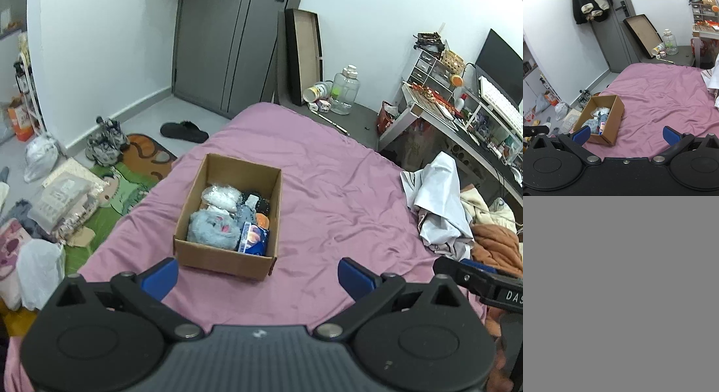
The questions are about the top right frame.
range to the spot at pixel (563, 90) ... 141.2 centimeters
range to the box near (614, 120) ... 43.0 centimeters
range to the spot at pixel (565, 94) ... 145.1 centimeters
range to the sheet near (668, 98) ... 47.3 centimeters
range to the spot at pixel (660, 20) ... 88.4 centimeters
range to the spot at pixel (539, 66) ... 113.2 centimeters
